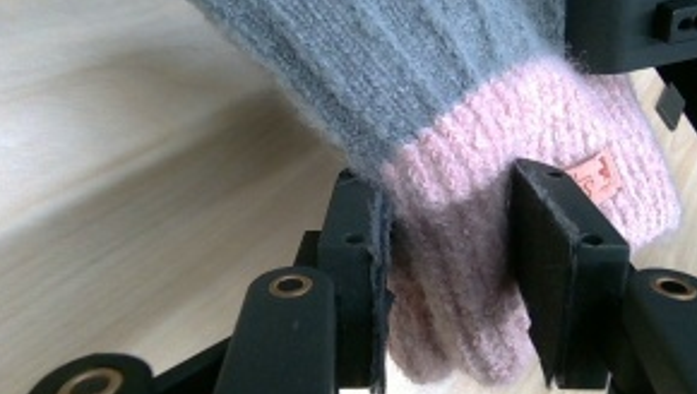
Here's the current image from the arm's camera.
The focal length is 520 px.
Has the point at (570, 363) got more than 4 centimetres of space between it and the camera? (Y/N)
Y.
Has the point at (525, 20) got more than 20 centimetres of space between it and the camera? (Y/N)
N.
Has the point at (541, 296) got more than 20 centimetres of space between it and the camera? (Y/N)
N.
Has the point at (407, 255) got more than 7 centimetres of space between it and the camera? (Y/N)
Y.
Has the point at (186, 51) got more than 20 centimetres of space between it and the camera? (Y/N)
N.
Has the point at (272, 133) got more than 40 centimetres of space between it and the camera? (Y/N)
N.
